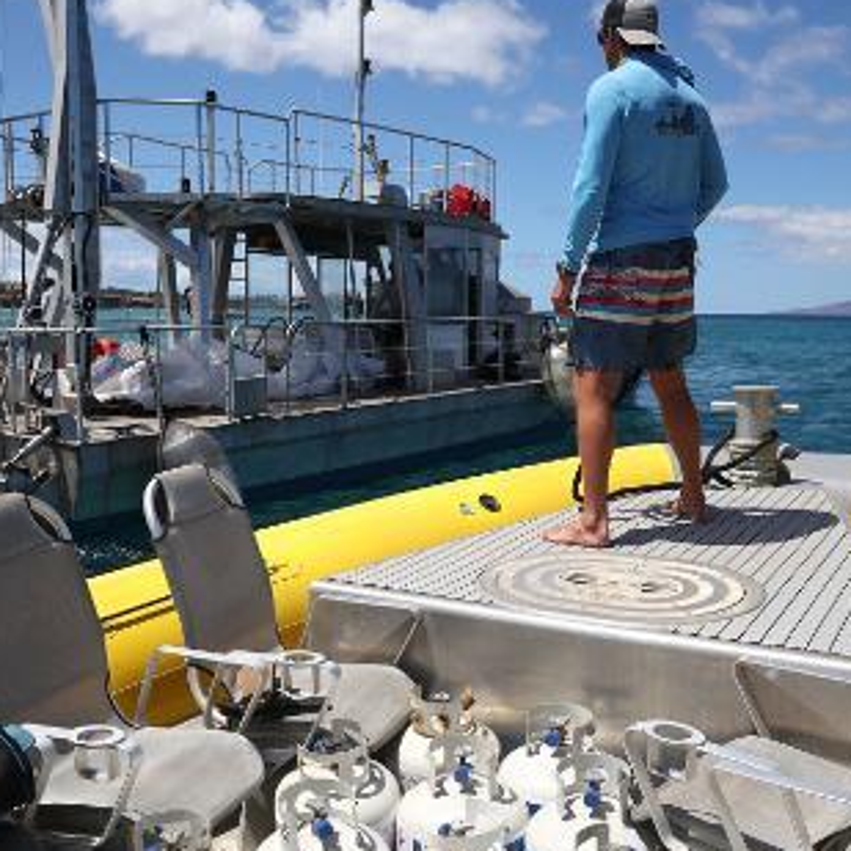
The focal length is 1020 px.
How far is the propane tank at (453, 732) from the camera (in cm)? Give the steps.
Endpoints: (395, 760), (501, 743)
Real size ~ 32.5 cm
Apparent size = sqrt((501 - 395)**2 + (760 - 743)**2) = 107 px
Depth = focal length * real size / apparent size = 1020 * 32.5 / 107 = 309.8 cm
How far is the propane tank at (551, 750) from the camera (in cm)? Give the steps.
Endpoints: (586, 708), (527, 810)
Real size ~ 32.8 cm
Apparent size = sqrt((586 - 527)**2 + (810 - 708)**2) = 118 px
Depth = focal length * real size / apparent size = 1020 * 32.8 / 118 = 283.5 cm
